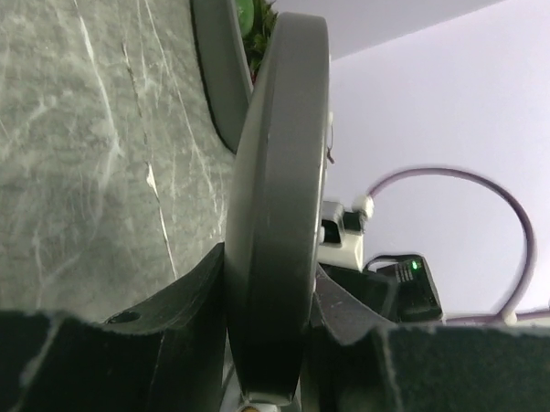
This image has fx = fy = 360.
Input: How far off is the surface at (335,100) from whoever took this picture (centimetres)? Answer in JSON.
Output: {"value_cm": 88.3}
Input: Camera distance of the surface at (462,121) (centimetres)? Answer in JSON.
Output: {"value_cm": 79.1}
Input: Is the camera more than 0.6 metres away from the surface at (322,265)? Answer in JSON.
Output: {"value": false}
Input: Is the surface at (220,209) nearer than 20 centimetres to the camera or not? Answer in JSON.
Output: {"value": false}
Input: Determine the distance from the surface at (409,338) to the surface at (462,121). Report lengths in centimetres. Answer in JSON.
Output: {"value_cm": 88.4}
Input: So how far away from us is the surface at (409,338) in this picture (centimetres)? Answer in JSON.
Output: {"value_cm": 3.3}
